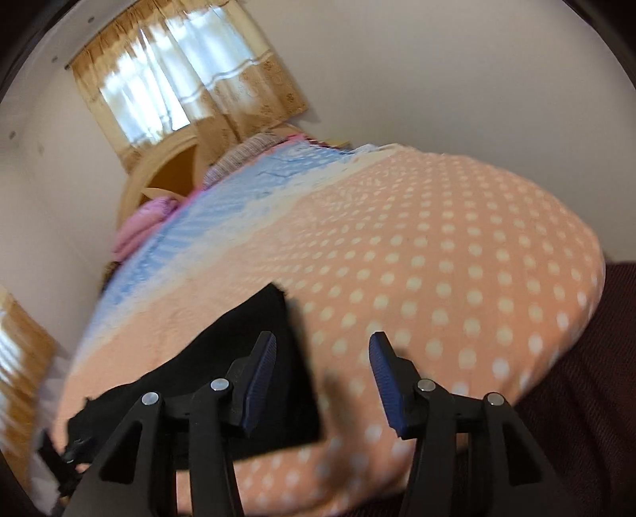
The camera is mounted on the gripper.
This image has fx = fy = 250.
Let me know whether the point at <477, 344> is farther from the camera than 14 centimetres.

no

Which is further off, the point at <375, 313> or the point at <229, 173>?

the point at <229, 173>

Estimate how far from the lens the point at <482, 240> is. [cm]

about 14 centimetres

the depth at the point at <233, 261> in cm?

about 39 centimetres

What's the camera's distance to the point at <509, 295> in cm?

about 11 centimetres

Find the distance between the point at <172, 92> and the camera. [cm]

about 119 centimetres

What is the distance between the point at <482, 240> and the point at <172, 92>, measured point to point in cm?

about 210 centimetres

